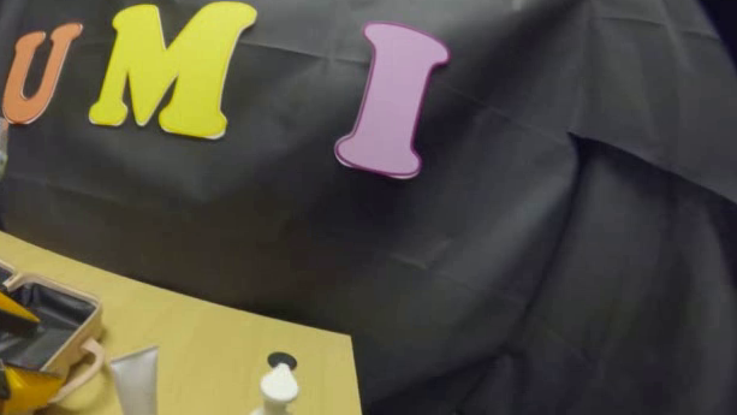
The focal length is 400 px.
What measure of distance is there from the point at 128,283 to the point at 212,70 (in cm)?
54.2

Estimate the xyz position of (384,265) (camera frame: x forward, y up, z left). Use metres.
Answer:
(0.820, -0.134, -0.034)

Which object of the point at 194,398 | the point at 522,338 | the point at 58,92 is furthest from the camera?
the point at 522,338

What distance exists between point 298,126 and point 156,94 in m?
0.304

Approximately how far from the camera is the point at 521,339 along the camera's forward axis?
0.882 meters

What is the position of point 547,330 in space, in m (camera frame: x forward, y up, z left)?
(0.823, -0.295, -0.432)

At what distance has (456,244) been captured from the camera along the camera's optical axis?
835 mm

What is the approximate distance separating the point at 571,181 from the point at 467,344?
51.0 centimetres

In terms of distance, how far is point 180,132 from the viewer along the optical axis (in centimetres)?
71.6

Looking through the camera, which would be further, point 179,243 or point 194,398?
point 179,243

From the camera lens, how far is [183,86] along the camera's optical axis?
699 mm

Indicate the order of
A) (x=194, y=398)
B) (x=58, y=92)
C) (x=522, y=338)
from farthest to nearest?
(x=522, y=338) > (x=58, y=92) > (x=194, y=398)

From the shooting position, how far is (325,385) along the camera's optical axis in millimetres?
623

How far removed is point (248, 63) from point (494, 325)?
2.790 ft

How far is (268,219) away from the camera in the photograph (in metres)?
0.771

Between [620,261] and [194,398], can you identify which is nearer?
[194,398]

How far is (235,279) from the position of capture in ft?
2.590

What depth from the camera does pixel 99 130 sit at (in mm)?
693

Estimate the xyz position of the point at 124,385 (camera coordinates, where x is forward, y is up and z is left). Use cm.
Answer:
(29.3, -18.6, 23.7)

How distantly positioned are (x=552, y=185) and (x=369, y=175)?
1.370 ft

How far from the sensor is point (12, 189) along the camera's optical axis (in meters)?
0.682

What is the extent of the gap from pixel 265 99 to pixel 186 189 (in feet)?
0.835

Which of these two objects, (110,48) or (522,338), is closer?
(110,48)
